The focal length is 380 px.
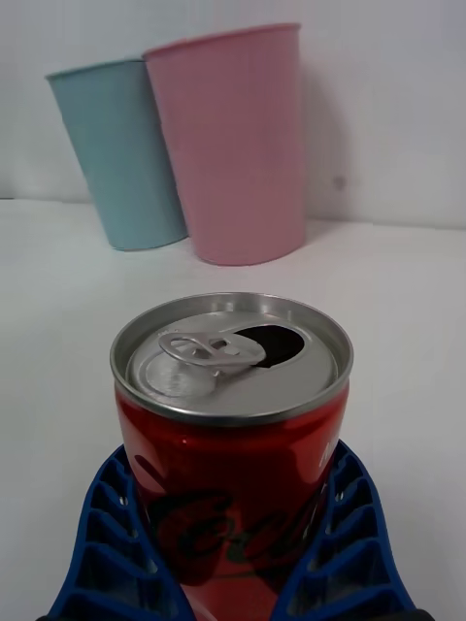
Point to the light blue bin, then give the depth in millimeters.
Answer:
[121, 155], 460 millimeters

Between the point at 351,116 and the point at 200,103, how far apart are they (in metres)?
0.194

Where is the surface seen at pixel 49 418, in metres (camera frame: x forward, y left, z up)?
(0.277, 0.131, -0.077)

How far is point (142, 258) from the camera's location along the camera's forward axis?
0.507m

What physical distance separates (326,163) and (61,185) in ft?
2.004

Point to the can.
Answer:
(230, 427)

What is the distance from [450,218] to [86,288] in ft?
1.431

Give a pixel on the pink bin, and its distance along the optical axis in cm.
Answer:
(238, 147), 37.2 cm

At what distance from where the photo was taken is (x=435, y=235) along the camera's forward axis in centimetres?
43.3

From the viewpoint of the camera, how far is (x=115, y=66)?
410 millimetres

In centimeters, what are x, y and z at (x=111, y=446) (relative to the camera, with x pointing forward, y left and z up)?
(24.6, 7.6, -8.7)

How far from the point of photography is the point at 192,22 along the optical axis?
486 mm

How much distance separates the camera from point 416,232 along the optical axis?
1.473 feet

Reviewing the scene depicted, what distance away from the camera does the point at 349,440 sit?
223 millimetres

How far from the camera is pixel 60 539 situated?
7.82 inches

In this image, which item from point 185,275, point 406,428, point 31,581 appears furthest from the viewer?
point 185,275

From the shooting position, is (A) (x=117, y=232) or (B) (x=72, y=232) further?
(B) (x=72, y=232)

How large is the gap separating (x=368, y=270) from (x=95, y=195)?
366 millimetres

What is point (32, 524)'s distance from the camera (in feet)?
0.684

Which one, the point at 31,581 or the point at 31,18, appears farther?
the point at 31,18
